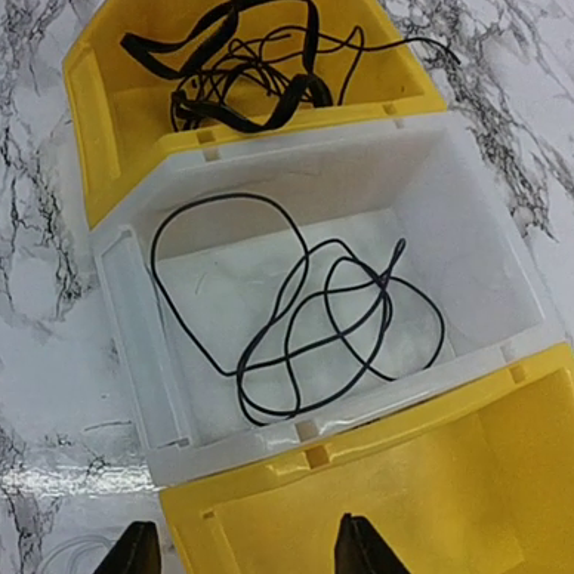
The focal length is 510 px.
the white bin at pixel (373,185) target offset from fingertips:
6.7 centimeters right / 2.2 centimeters up / 19.2 centimeters forward
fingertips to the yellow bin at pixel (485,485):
19.9 centimeters
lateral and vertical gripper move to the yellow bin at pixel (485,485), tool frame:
12.7 centimeters right / 11.1 centimeters down
